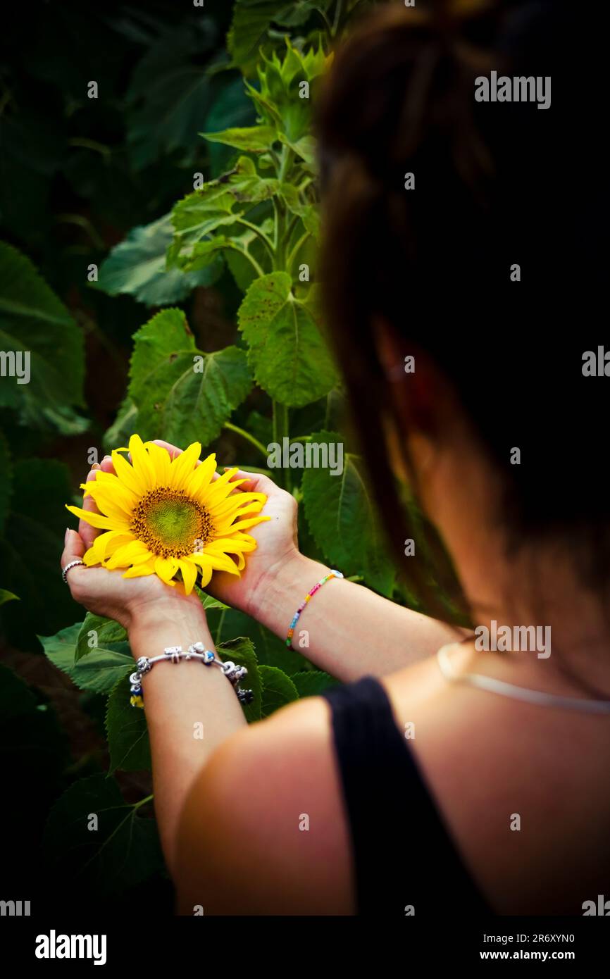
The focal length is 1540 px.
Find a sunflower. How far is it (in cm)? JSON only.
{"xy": [170, 515], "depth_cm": 100.6}
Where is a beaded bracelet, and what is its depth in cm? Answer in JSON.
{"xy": [188, 655], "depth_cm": 90.2}
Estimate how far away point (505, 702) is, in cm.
73.6
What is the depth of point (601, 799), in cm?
72.1
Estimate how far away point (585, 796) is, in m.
0.722
